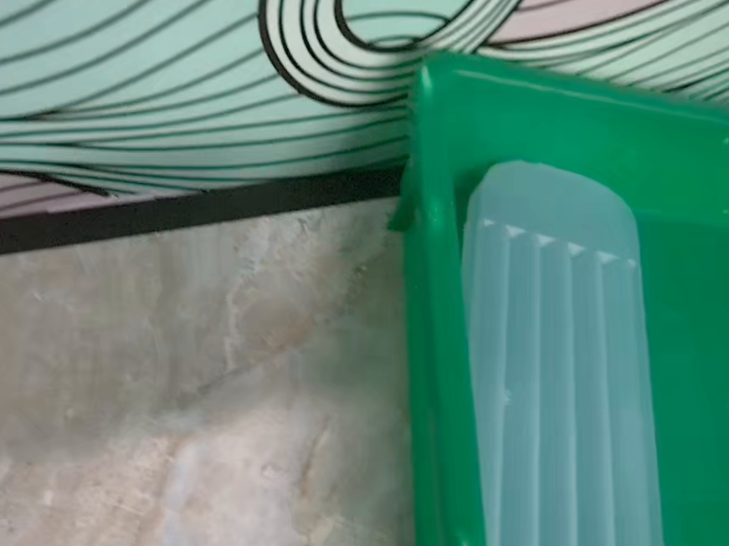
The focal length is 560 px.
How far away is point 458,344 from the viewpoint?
177 millimetres

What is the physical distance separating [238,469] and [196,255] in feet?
0.28

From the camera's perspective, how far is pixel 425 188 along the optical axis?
20.0 cm

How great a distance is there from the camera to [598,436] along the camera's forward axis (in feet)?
0.72

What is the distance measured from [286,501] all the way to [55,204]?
0.16 m

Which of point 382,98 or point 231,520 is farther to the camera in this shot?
point 382,98

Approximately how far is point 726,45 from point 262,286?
0.27m

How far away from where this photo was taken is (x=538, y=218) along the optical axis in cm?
25.7

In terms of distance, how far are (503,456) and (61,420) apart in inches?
6.32

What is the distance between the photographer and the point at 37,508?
0.18m

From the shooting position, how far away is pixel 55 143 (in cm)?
21.4

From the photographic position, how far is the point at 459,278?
18.8 centimetres

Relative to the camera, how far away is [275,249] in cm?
24.8

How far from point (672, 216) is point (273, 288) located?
20.8 cm

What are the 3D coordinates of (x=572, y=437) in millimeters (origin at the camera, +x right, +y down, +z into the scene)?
(76, 57, 218)

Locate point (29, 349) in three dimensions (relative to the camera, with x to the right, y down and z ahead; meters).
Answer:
(-0.128, 0.027, 0.202)

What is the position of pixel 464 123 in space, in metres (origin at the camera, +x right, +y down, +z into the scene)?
(0.041, -0.059, 0.244)

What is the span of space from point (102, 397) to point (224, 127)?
11.7 cm

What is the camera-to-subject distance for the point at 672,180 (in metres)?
0.28

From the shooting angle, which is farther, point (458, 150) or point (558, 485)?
point (458, 150)
